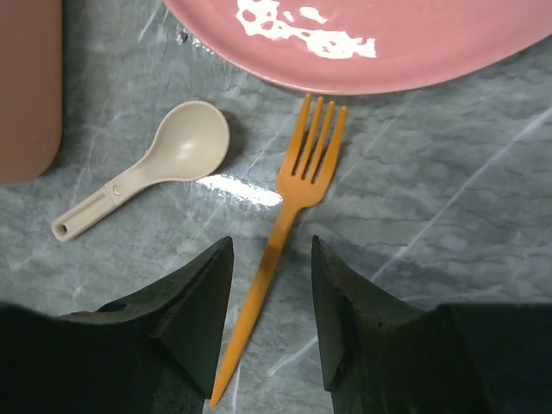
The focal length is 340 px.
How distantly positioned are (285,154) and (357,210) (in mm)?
41

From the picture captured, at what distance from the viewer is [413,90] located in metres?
0.134

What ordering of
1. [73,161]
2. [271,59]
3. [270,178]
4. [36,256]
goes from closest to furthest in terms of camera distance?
[271,59] → [270,178] → [73,161] → [36,256]

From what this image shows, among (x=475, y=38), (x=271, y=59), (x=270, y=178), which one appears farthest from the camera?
(x=270, y=178)

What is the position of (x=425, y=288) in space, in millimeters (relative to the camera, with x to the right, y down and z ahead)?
(63, 37, 148)

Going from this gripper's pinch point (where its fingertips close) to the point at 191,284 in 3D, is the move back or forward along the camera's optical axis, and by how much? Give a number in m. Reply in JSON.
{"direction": "back", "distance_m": 0.055}

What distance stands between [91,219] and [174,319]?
0.452 feet

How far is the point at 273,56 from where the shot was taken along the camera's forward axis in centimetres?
13.7

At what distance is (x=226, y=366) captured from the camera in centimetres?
18.3

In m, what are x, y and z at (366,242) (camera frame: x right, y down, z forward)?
(0.037, 0.017, 0.152)

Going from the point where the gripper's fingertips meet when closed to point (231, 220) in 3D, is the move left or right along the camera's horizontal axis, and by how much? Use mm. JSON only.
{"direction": "left", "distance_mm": 20}

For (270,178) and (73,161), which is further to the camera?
(73,161)

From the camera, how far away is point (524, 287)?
0.448ft

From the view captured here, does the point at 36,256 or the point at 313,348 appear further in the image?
the point at 36,256

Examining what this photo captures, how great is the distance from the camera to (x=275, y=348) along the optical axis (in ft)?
0.578

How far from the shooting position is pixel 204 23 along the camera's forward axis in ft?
0.460

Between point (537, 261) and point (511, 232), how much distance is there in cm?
1.5

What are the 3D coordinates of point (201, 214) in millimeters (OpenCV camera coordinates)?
(-41, 5, 173)

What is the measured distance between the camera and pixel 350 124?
0.470 ft

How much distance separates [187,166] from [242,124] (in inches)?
1.30

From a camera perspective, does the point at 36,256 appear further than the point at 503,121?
Yes

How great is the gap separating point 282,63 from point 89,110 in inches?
4.41

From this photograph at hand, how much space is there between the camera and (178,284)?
3.70 inches

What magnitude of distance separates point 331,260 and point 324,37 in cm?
8.6

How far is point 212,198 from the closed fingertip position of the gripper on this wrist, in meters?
0.042

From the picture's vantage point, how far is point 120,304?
0.079 metres

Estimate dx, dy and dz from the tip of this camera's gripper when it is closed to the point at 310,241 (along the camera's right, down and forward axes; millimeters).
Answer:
(18, -2, 10)
